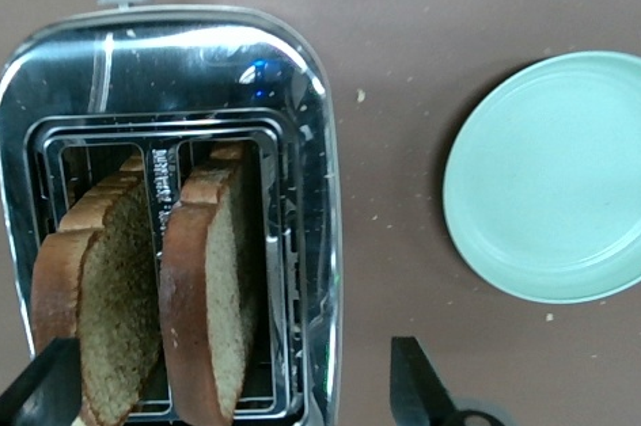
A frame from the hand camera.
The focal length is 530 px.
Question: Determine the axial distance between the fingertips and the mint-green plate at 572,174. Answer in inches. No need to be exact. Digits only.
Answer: 10

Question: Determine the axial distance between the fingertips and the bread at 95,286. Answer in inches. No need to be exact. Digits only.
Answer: 2

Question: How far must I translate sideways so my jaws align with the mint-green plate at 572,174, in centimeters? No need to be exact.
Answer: 25 right

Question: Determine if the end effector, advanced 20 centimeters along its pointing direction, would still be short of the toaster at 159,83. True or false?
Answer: False

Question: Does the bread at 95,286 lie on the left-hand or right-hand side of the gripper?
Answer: left

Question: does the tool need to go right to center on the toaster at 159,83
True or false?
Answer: False

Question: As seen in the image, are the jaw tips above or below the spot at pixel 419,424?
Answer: Above

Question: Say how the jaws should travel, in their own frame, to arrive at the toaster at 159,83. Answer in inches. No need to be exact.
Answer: 1 left, 3 up, 3 forward

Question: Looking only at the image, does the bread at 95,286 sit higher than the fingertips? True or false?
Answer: True

